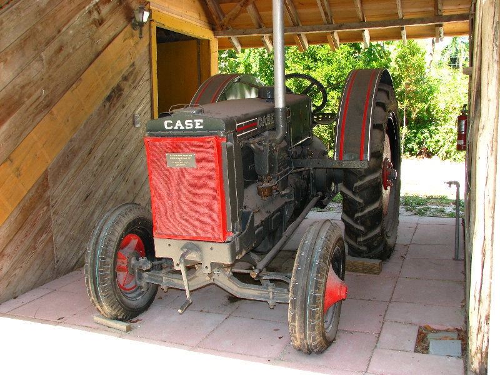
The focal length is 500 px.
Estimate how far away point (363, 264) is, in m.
4.445
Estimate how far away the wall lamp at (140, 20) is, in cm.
535.2
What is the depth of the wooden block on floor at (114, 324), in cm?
346.5
